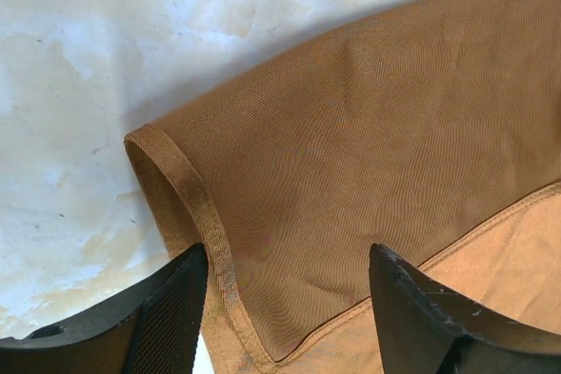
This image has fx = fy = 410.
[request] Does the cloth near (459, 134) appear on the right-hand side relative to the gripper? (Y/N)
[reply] Y.
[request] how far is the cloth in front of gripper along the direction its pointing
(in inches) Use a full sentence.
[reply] Along the tool axis, the cloth sits beyond the tool tip by 3.1 in.
